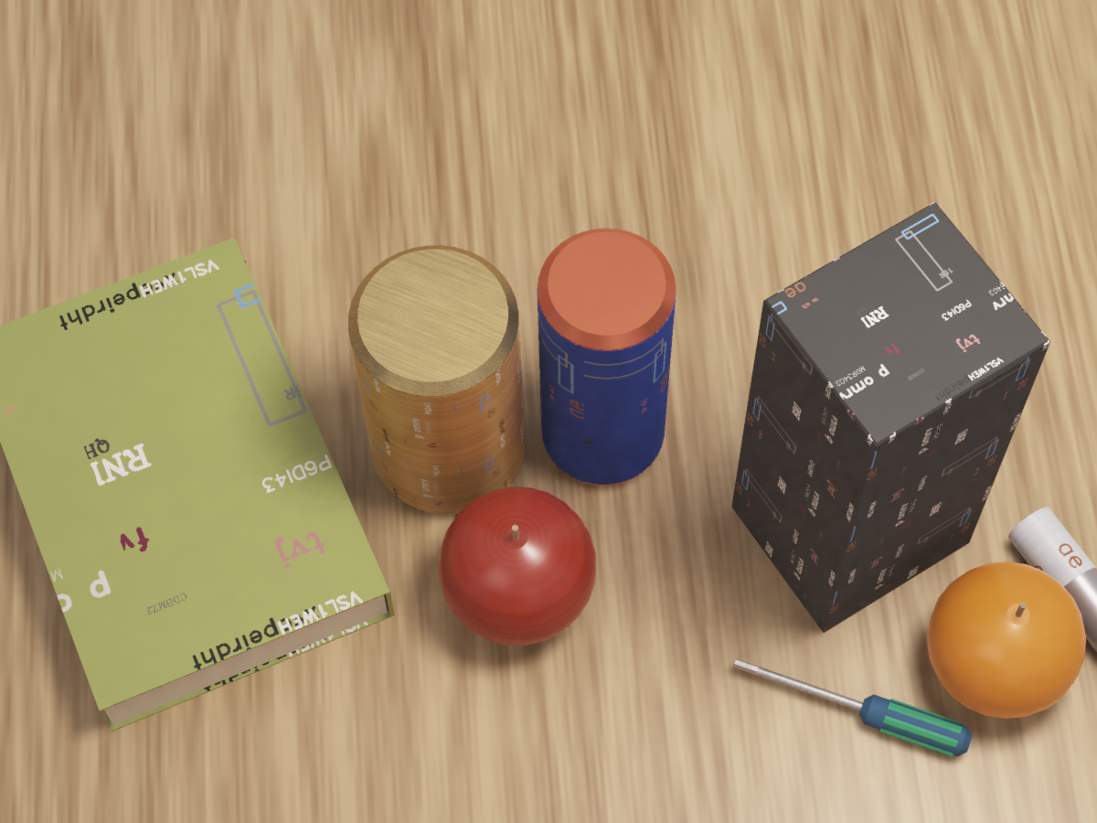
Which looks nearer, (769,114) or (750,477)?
(750,477)

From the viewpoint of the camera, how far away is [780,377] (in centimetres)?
83.3

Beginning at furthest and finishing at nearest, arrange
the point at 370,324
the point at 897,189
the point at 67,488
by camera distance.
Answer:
the point at 897,189, the point at 67,488, the point at 370,324

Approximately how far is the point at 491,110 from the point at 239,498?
23.3cm

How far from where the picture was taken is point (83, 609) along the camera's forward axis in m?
0.927

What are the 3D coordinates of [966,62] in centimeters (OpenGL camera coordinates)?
(19.6, 16.4, -107.1)

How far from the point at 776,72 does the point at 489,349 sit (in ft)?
0.897

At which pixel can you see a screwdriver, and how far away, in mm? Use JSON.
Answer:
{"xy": [887, 715], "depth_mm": 919}

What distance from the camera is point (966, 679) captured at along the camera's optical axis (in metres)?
0.896

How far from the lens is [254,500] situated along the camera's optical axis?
0.947 metres

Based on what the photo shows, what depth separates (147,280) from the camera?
0.994 m

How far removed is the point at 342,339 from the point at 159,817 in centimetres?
22.5

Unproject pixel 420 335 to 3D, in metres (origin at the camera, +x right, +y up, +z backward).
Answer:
(-0.049, 0.029, -0.873)

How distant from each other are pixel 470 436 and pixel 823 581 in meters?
0.152

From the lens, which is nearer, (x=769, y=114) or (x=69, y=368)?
(x=69, y=368)

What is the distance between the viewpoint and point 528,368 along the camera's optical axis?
1.003m

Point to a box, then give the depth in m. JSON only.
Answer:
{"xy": [881, 412], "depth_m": 0.787}

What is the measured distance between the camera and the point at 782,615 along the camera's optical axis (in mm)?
952

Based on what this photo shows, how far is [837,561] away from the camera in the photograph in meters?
0.883
